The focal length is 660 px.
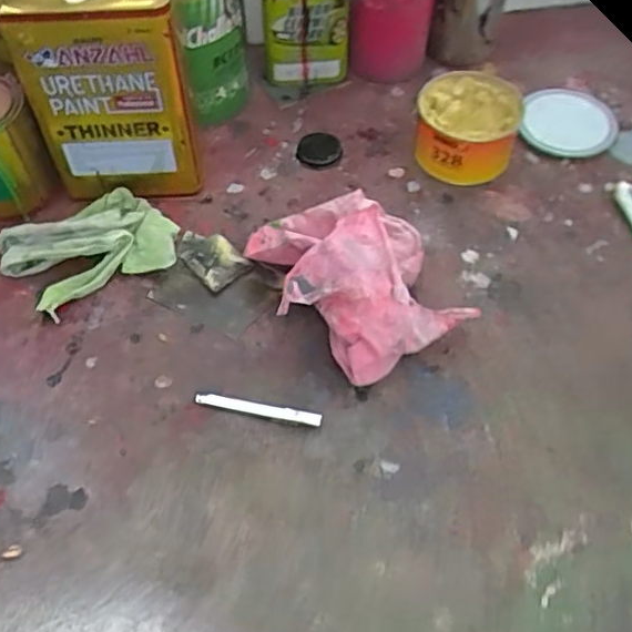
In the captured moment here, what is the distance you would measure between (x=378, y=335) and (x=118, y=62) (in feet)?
1.220

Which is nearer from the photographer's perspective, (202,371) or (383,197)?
(202,371)

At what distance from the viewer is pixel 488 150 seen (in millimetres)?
799

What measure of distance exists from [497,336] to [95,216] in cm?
45.5

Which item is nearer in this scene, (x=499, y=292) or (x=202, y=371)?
(x=202, y=371)

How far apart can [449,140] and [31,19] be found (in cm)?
46.8

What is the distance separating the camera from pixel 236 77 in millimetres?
860

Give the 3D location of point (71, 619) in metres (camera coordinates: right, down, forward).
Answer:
(-0.200, 0.248, 0.544)

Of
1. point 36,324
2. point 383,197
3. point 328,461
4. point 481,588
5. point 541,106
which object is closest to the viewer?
point 481,588

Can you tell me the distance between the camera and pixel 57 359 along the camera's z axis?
0.684m

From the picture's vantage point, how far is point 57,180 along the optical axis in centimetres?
77.1

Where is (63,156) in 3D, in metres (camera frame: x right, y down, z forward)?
(-0.287, -0.181, 0.744)

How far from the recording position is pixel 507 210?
2.680 ft

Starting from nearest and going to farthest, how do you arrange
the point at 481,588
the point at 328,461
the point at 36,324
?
the point at 481,588 < the point at 328,461 < the point at 36,324

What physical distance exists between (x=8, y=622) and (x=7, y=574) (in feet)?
0.126

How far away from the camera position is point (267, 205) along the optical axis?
80.4 centimetres

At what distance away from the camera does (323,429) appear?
0.638 metres

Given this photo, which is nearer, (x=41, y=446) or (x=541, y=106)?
(x=41, y=446)

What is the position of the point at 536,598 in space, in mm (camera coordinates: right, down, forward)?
(182, 233, 561)

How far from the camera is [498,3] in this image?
947 mm

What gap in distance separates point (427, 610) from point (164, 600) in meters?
0.217

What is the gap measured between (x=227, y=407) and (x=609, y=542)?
0.361m

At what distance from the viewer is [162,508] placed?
59.7 cm
